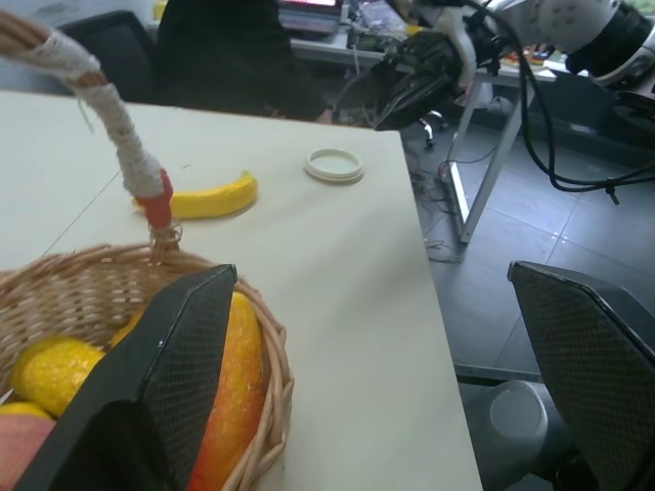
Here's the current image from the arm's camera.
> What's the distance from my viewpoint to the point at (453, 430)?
0.296 m
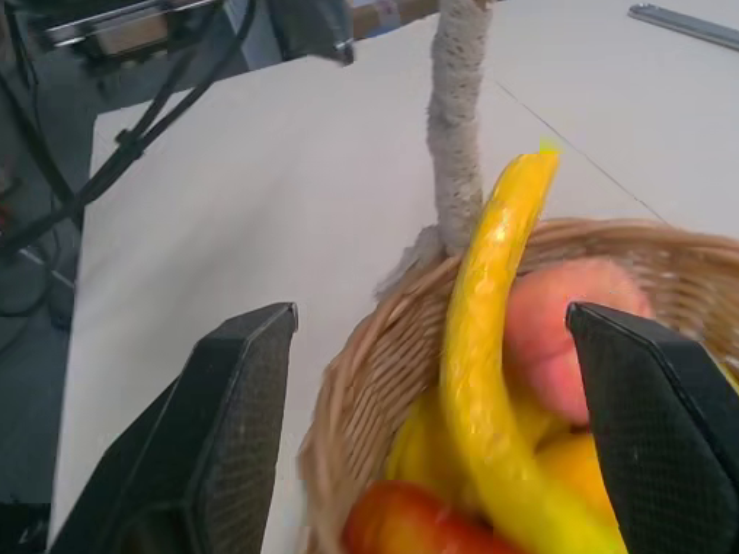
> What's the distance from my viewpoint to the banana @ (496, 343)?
0.206 m
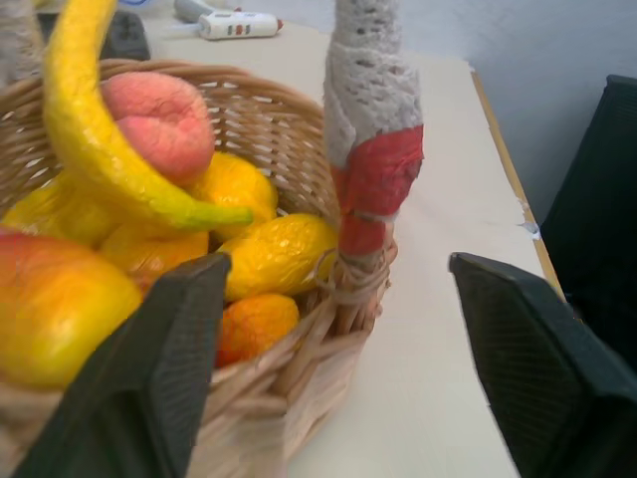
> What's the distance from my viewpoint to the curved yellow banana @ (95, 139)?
0.153 m
